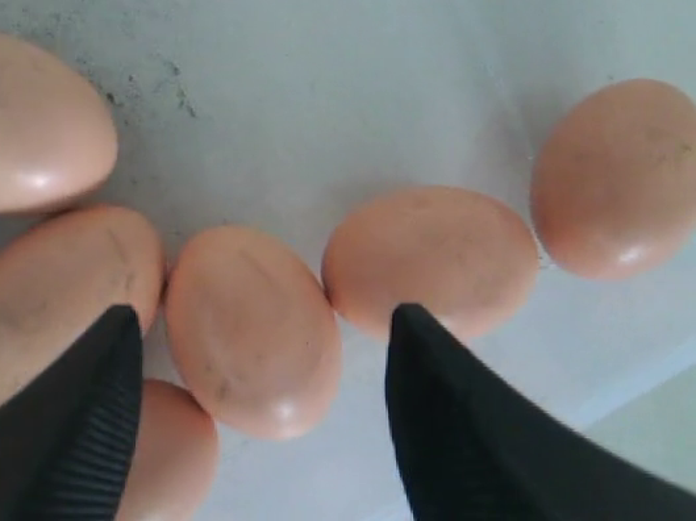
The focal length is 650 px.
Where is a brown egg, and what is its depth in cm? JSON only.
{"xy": [249, 351], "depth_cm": 15.7}
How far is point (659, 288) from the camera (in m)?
0.22
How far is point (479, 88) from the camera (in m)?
0.21
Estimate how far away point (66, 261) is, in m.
0.16
